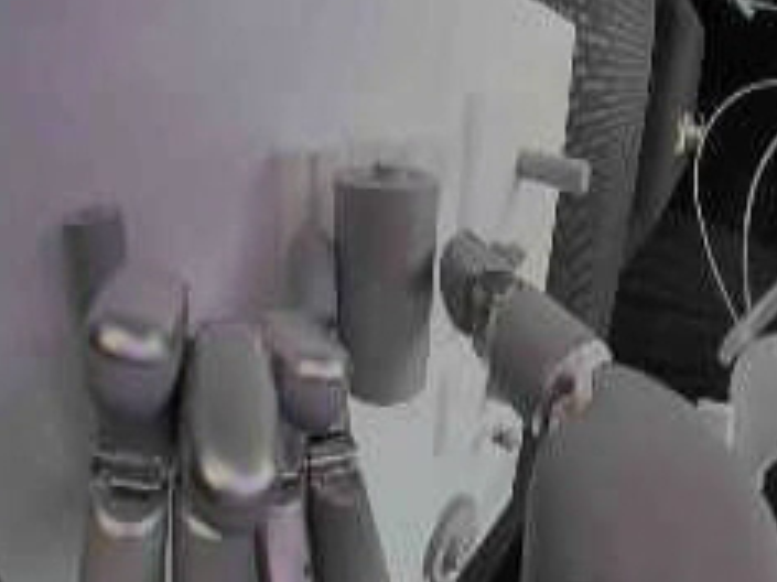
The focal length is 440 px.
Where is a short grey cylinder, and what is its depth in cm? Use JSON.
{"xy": [388, 216], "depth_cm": 12.4}
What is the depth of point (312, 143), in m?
0.14
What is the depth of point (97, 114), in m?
0.09
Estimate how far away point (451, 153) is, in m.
0.20
